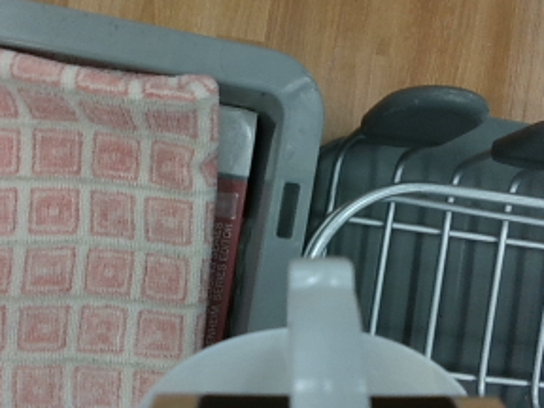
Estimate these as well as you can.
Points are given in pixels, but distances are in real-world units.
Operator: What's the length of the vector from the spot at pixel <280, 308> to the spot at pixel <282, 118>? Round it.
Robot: around 3 inches
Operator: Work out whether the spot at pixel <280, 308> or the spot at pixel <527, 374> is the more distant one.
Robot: the spot at pixel <527, 374>
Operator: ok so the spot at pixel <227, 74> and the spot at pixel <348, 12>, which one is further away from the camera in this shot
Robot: the spot at pixel <348, 12>
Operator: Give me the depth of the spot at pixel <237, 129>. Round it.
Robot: around 9 inches
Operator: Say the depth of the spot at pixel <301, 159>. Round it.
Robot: around 8 inches
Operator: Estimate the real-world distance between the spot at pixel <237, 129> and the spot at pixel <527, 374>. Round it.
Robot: around 9 inches
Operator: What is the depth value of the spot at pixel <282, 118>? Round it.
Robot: around 8 inches
